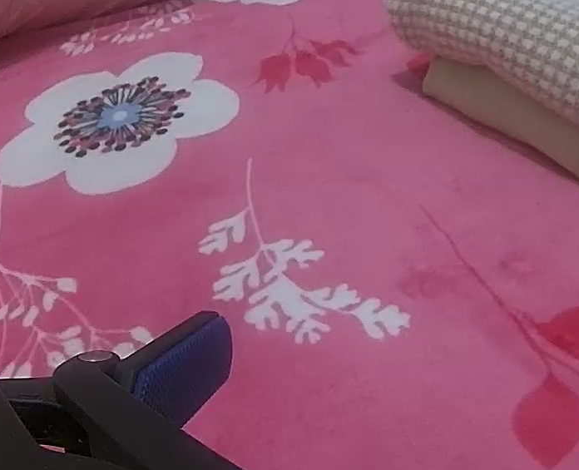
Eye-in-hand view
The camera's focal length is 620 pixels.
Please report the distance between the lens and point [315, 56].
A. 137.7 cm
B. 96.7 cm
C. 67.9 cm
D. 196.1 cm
C.
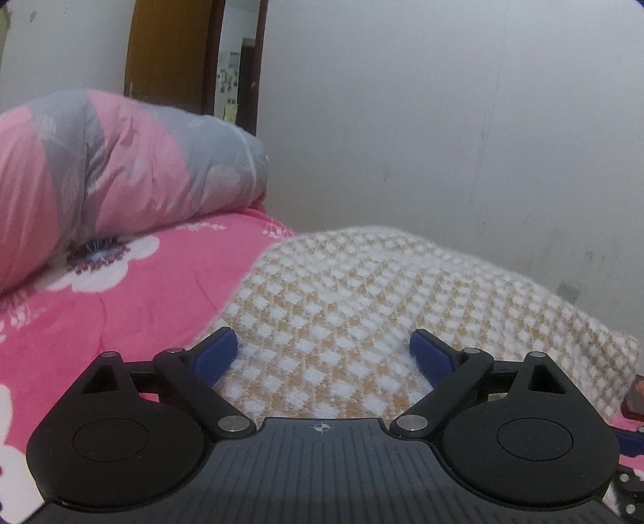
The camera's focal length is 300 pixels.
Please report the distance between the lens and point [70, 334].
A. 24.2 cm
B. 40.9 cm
A.
